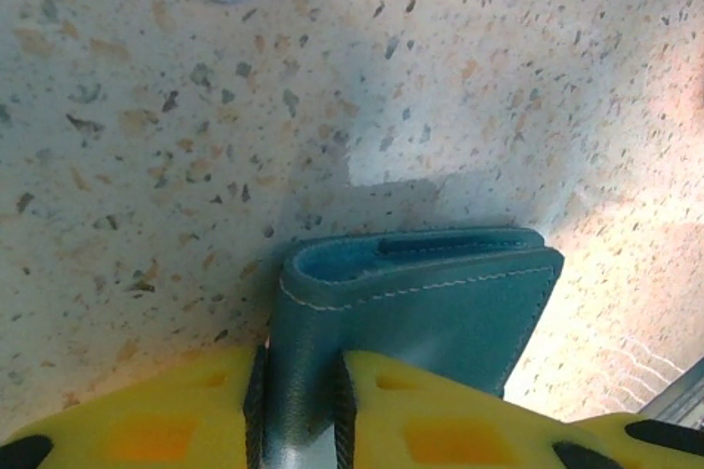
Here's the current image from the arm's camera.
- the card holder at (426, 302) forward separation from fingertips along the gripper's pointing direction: 0.7 cm
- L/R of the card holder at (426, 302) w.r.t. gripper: right
